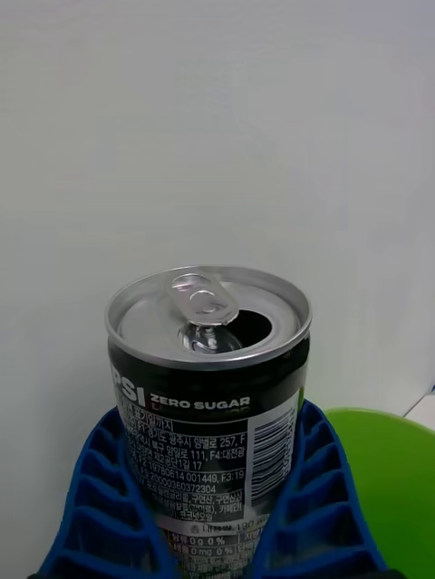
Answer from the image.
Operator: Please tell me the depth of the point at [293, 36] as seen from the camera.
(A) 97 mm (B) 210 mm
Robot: (B)
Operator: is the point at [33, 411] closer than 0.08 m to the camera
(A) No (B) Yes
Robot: (A)
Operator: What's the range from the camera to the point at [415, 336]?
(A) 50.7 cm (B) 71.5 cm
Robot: (A)
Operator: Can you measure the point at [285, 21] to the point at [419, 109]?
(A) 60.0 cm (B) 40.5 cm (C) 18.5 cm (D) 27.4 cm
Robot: (C)
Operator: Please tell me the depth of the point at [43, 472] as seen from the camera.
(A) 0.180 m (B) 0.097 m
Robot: (A)
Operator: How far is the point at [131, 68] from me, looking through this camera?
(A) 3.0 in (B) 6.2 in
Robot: (B)
